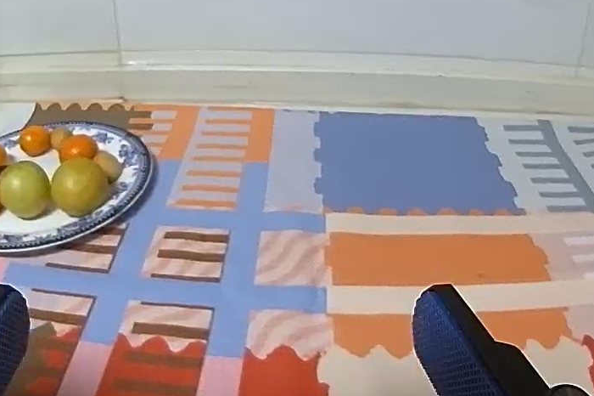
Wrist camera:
**Question:** If the goal is to get the yellow-green fruit near 78,181 farther from the photo's vertical midline, should I tap its right or left side?
**Answer:** Right

**Question:** Cutting the print down the middle and keeping only the right piece, would you still have most of the plate near 8,234?
**Answer:** No

